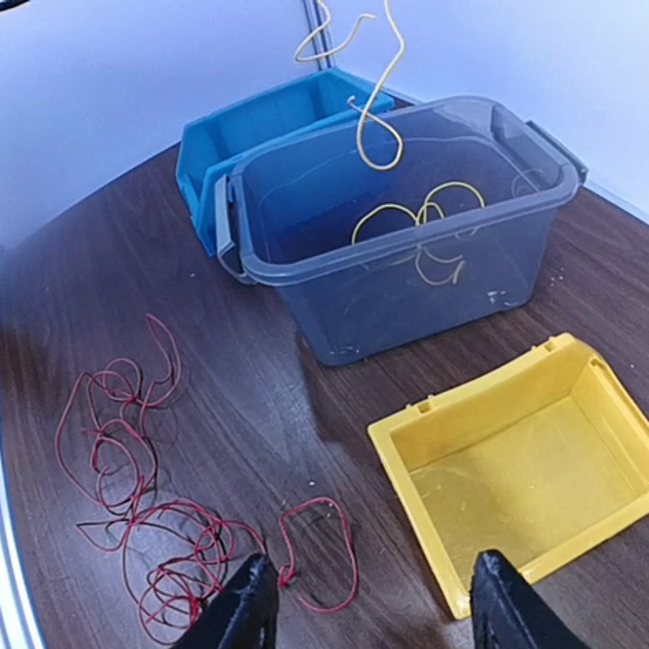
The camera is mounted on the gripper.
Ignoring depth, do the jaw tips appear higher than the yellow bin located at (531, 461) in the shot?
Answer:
No
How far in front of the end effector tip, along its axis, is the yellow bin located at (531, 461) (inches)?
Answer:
7.2 inches
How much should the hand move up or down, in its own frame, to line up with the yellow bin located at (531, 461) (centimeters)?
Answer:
Down: 12.4 centimeters
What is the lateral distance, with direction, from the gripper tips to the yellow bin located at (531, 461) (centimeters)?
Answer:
Right: 11.3 centimeters
